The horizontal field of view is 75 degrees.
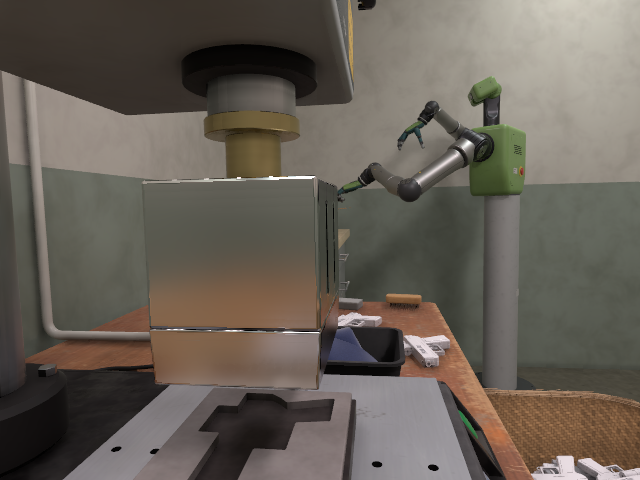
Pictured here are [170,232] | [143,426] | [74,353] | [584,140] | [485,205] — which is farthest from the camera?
[584,140]

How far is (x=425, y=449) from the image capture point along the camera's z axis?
347mm

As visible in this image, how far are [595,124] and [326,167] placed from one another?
1.556 meters

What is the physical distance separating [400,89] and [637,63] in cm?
129.9

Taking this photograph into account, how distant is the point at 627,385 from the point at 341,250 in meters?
1.719

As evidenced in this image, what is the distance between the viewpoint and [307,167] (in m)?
2.619

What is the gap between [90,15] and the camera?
0.730ft

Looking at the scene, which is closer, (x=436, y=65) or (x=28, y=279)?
(x=28, y=279)

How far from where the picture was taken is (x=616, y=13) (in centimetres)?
232.6

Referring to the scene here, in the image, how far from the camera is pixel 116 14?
22.2 cm

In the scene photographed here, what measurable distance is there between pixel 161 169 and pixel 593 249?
2378mm

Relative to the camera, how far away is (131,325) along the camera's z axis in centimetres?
102.6

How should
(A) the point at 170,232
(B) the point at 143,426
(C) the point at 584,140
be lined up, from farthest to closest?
1. (C) the point at 584,140
2. (B) the point at 143,426
3. (A) the point at 170,232

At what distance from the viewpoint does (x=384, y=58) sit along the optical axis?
250.6cm

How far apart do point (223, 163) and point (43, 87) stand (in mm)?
1114

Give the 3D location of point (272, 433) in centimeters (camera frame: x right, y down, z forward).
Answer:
(-3.8, 15.7, 33.9)

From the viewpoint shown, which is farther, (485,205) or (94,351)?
(485,205)

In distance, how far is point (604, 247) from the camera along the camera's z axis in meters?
2.433

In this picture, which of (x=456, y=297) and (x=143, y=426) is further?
(x=456, y=297)

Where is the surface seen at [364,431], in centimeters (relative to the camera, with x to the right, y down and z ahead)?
(4.0, 17.2, 37.7)

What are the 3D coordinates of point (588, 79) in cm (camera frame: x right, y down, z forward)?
(151.8, -90.8, 237.2)

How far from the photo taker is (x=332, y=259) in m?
0.330

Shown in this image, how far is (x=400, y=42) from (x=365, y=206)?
0.989 metres
